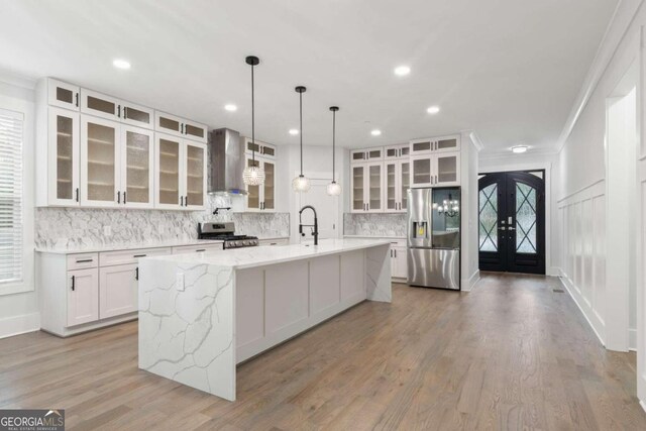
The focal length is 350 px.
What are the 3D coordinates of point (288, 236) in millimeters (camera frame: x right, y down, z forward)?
(-672, 409, 6836)

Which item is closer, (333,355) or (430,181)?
(333,355)

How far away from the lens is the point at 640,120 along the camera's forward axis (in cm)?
234

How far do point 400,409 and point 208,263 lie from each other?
5.15 ft

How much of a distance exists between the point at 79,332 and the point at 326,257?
2.75m

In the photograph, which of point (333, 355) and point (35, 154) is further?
point (35, 154)

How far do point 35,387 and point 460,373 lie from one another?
3.15m

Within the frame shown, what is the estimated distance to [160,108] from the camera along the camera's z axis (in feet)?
15.4

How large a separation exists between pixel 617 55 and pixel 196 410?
13.8 feet

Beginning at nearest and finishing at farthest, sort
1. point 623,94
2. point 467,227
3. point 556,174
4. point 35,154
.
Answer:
point 623,94 → point 35,154 → point 467,227 → point 556,174

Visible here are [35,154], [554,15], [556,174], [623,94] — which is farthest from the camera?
[556,174]

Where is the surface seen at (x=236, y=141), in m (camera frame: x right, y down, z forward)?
(-1.43, -1.22, 5.88)

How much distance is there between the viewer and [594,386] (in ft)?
8.41

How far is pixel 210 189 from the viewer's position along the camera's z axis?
5.78 m

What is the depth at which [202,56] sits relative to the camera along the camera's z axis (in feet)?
10.6

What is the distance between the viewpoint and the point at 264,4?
2.47 m

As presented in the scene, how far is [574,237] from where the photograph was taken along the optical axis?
518 cm

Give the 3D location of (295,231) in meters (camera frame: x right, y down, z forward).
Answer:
(-0.54, 0.31, 6.85)

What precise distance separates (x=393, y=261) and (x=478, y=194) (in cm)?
296

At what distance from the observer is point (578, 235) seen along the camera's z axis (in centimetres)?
483

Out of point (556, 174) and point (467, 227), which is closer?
point (467, 227)

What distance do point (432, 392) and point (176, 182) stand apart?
13.7 ft

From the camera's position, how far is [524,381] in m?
2.64
